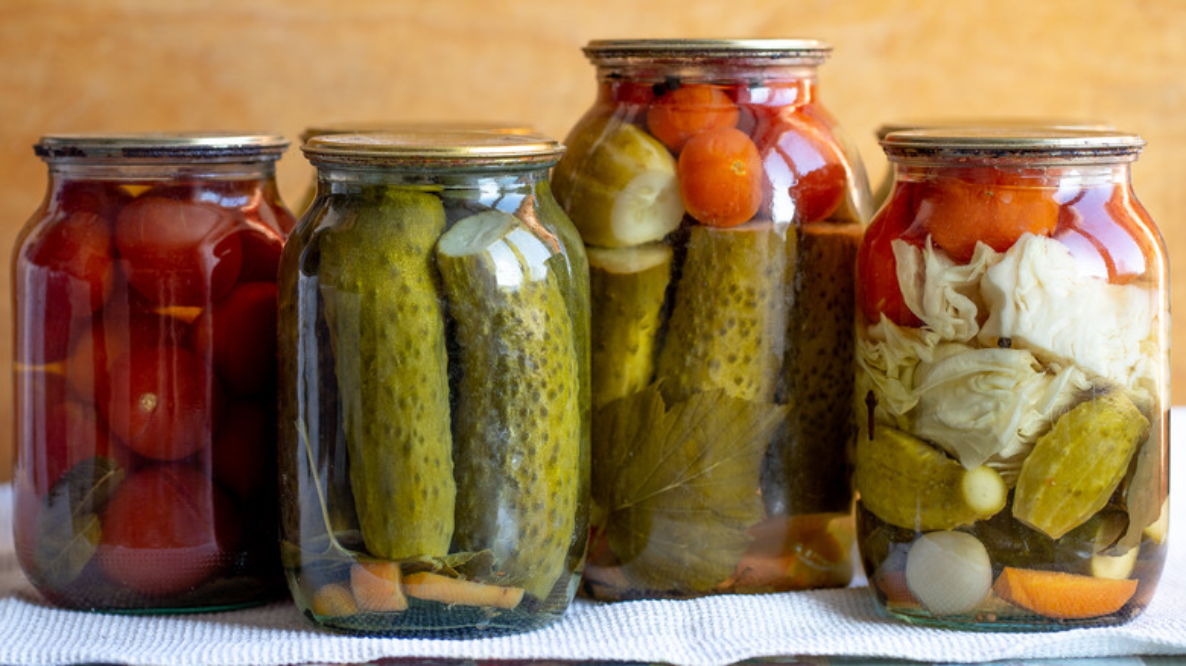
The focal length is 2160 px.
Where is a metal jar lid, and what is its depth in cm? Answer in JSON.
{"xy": [1011, 145], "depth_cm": 71.6}
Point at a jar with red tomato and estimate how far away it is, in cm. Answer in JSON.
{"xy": [718, 318], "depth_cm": 76.4}
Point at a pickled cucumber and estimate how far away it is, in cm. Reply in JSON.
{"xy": [513, 399], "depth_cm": 71.5}
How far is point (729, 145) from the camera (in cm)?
75.5
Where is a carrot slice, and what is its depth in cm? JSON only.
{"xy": [1063, 593], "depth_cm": 73.4}
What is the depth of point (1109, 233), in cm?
72.3
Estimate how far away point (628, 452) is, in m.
0.78
